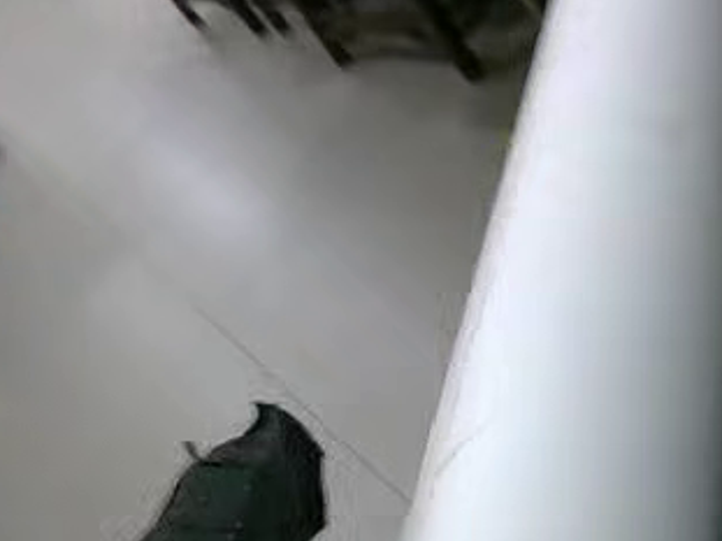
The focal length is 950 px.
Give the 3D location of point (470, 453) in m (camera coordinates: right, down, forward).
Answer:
(0.010, 0.016, 0.083)

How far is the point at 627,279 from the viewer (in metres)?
0.092

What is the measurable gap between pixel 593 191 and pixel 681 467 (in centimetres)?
3.5

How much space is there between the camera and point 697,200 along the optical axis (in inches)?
4.02

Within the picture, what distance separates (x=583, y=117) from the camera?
11.4 centimetres

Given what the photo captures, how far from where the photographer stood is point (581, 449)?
7.9 cm

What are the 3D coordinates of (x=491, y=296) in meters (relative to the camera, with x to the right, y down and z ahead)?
(0.014, 0.003, 0.100)

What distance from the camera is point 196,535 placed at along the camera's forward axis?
0.076 m

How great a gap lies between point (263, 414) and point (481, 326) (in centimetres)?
2.7

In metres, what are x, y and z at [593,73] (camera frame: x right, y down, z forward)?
(0.030, -0.025, 0.120)

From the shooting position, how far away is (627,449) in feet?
0.259

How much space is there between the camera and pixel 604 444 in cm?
7.9

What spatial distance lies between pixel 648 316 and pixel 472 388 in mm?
18

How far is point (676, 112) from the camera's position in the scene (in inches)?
4.38

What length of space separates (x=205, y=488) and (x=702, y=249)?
0.183 feet

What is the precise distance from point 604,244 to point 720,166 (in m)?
0.022

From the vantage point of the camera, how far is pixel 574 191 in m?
0.104
